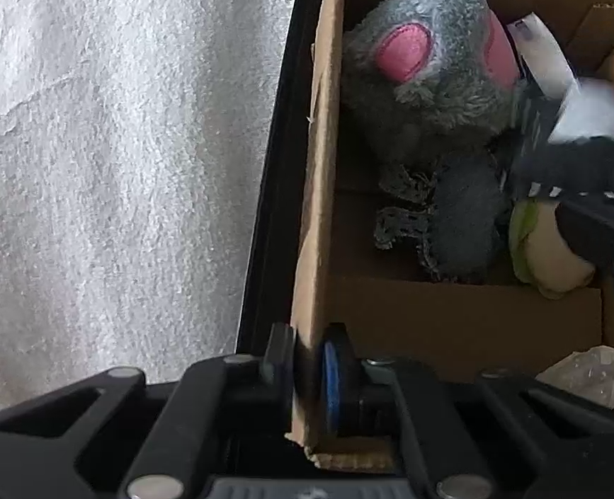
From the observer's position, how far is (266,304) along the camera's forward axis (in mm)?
214

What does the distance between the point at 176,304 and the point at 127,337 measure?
26 mm

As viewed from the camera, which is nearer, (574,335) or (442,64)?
(442,64)

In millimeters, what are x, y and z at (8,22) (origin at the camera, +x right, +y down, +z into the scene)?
(-192, -142, 276)

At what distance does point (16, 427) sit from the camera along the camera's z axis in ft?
0.25

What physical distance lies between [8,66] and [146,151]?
4.63 inches

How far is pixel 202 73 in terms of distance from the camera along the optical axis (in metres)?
0.26

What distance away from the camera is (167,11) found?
0.911 ft

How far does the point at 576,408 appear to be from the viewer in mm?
81

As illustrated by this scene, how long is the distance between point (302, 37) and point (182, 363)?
167mm

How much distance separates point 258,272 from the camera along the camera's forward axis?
0.22m

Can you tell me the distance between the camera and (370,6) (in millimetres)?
202

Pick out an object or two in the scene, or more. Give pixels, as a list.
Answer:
- cardboard box [317, 192]

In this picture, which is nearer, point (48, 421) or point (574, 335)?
point (48, 421)

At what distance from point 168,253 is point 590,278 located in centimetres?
19.2

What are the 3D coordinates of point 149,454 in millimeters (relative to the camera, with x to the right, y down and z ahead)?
(-22, 30, 69)

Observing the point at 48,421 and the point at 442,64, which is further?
the point at 442,64

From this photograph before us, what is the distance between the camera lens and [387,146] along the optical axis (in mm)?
205
